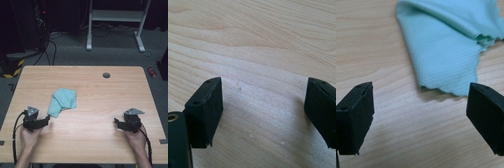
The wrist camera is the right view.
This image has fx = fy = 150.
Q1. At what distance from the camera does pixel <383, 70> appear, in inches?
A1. 5.8 in.

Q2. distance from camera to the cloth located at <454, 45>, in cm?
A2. 15.8 cm.

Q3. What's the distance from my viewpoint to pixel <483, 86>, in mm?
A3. 92 mm.

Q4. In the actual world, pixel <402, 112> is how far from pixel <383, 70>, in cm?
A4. 4.8 cm.

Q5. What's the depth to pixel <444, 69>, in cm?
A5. 14.4 cm.

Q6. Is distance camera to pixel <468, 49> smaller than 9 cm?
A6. No.

